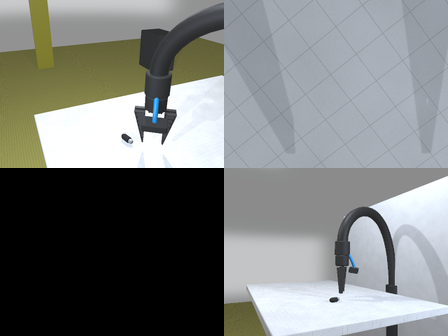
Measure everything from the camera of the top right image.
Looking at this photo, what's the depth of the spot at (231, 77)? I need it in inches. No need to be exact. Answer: 5 in
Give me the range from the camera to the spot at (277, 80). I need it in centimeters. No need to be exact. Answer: 12 cm
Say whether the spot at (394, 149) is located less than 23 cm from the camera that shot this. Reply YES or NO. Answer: YES
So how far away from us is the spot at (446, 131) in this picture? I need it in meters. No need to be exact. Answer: 0.11 m
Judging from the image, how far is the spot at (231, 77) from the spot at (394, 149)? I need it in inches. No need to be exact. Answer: 3 in
